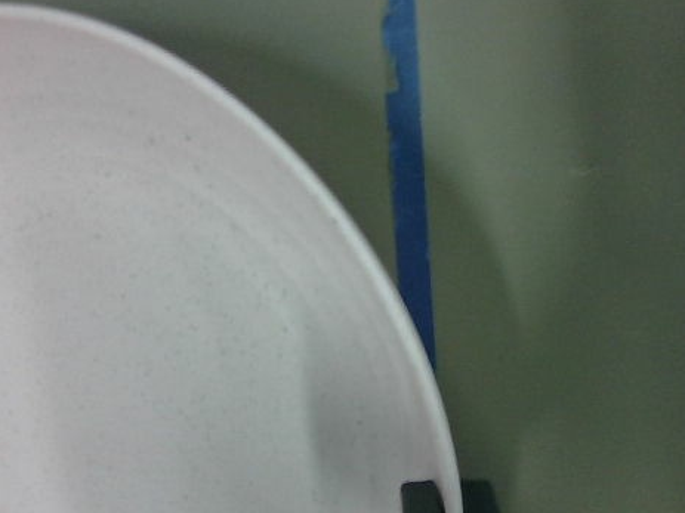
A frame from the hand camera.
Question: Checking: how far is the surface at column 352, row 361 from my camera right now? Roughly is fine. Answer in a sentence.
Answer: The z-distance from the camera to the surface at column 352, row 361 is 0.20 m.

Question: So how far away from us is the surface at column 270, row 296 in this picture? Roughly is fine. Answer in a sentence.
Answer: From the viewpoint of this photo, the surface at column 270, row 296 is 0.21 m away.

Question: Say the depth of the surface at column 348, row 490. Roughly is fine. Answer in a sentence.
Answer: The image puts the surface at column 348, row 490 at a depth of 0.20 m.

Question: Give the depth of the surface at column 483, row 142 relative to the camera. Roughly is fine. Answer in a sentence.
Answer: In this image, the depth of the surface at column 483, row 142 is roughly 0.20 m.

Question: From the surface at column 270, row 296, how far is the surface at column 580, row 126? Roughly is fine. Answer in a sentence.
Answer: distance from the surface at column 270, row 296 to the surface at column 580, row 126 is roughly 0.10 m

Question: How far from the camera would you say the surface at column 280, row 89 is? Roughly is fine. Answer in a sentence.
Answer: Seen from the camera, the surface at column 280, row 89 lies at a depth of 0.20 m.

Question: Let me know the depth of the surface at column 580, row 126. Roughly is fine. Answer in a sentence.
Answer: The surface at column 580, row 126 lies at roughly 0.19 m from the camera.

